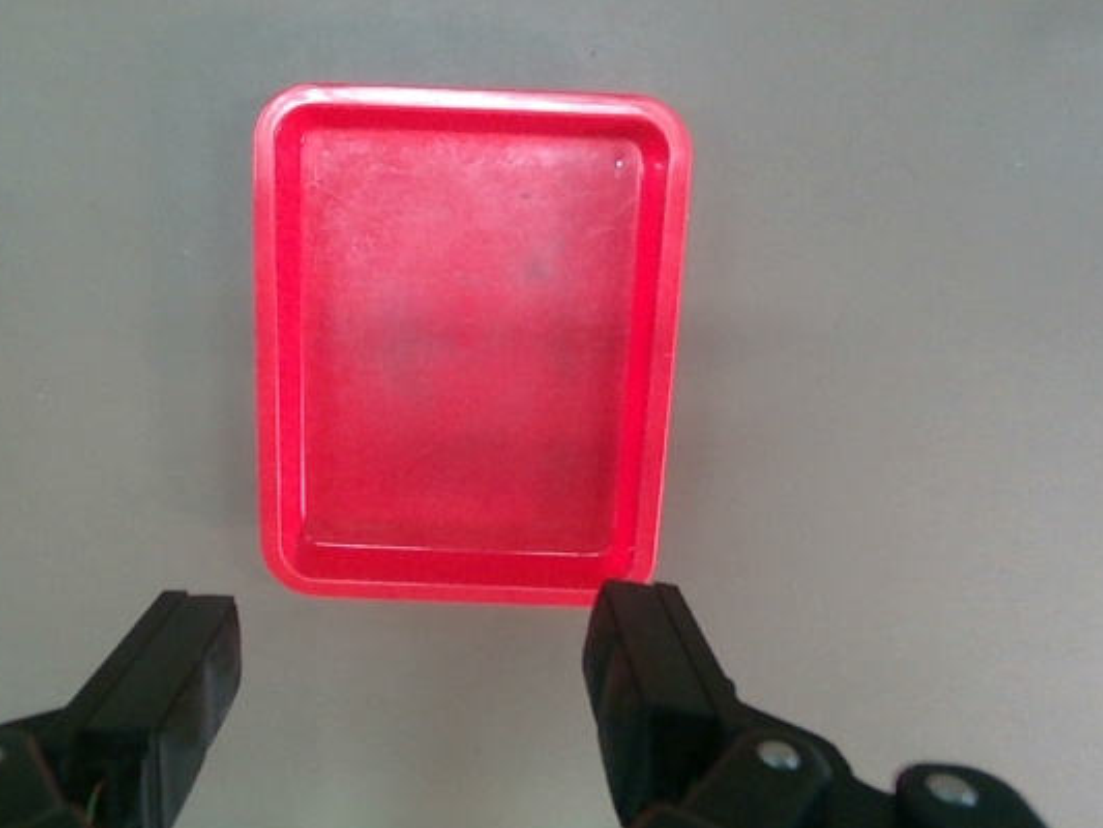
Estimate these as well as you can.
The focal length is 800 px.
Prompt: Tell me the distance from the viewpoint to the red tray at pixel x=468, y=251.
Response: 521mm

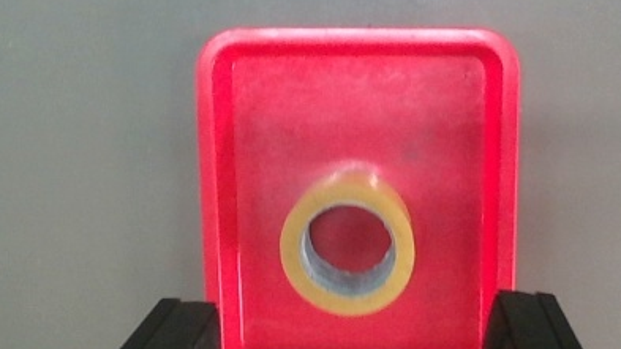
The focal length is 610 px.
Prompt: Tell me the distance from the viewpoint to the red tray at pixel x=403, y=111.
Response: 533mm

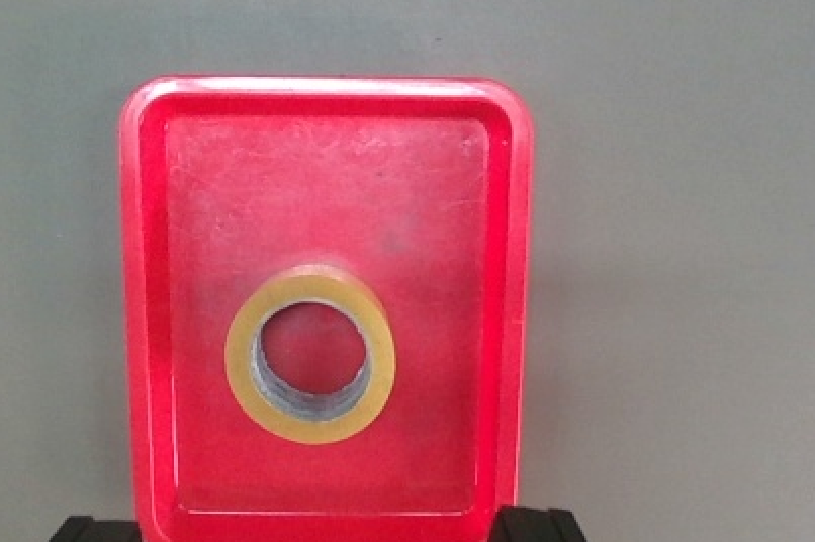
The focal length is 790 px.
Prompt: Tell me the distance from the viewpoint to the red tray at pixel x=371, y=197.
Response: 534mm

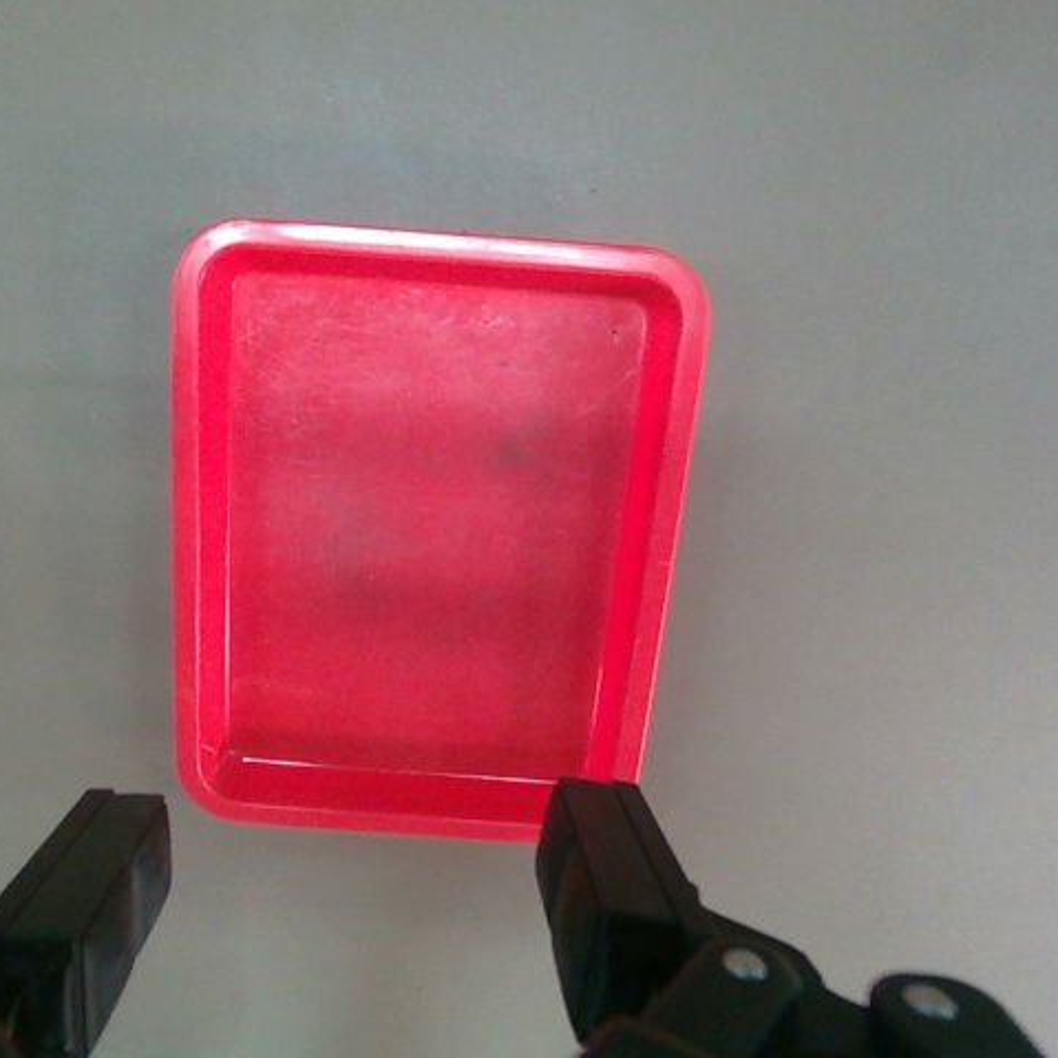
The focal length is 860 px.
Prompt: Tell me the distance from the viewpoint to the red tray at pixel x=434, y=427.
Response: 461mm

